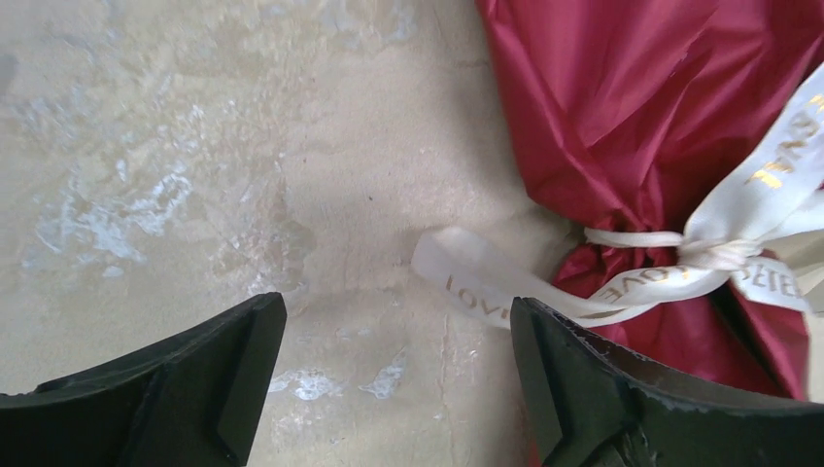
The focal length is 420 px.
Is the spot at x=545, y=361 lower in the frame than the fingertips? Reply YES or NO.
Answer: YES
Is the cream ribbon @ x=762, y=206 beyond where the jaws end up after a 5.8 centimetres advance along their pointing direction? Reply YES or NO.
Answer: NO
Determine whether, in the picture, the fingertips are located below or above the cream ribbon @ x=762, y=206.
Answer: below
